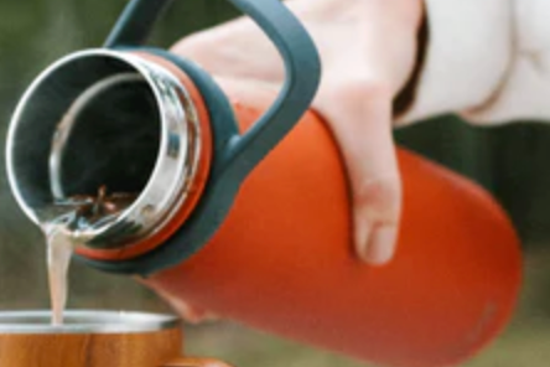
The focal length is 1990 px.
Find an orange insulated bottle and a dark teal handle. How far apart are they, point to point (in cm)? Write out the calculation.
Orange insulated bottle: at (252, 195), depth ~ 75.7 cm
Dark teal handle: at (264, 19), depth ~ 69.6 cm
Gap in the image plane ~ 5.6 cm
Depth gap = 75.7 - 69.6 = 6.1 cm
Distance = sqrt(gap in the image plane**2 + depth gap**2) = sqrt(5.6**2 + 6.1**2) = 8.3 cm
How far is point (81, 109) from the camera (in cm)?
75.1
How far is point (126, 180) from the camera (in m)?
0.76
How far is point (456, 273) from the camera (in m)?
0.84
